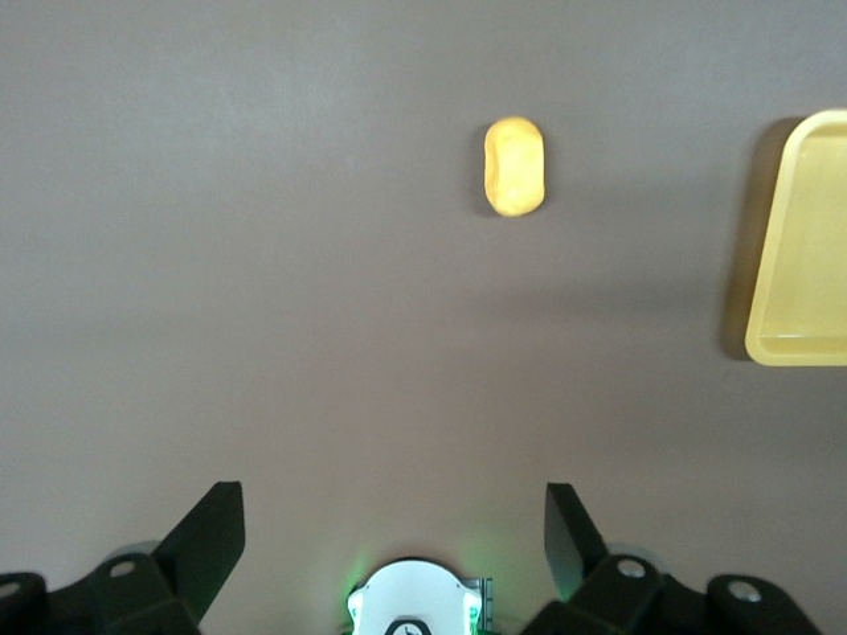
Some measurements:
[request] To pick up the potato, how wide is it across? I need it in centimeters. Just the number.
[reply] 5.5
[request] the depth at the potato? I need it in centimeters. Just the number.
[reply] 46.5
